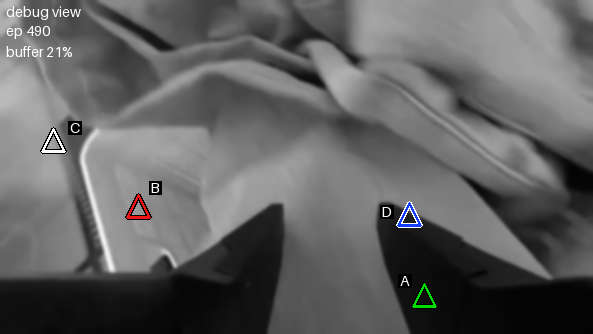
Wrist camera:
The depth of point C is 243 cm.
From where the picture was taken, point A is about 7 cm away.
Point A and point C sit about 314 cm from each other.
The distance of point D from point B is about 22 cm.
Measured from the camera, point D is 9 cm away.
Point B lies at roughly 24 cm from the camera.
